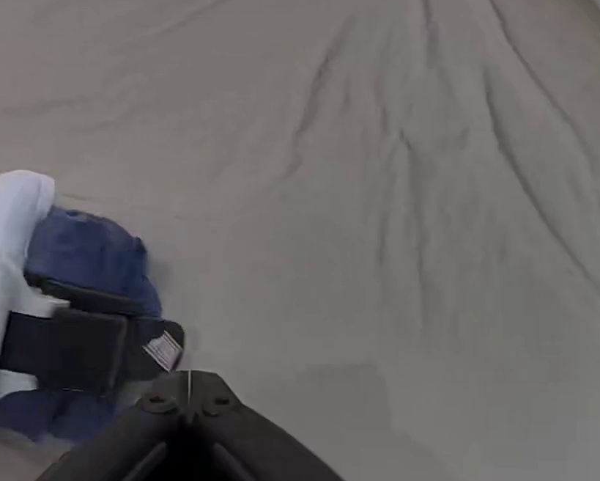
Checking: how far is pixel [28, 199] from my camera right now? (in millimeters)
147mm.

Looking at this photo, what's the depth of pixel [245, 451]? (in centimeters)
7.5cm.

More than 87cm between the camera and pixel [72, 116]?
No.

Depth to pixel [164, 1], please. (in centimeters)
55.9cm.

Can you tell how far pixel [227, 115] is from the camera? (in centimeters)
39.8cm.

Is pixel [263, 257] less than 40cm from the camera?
Yes.

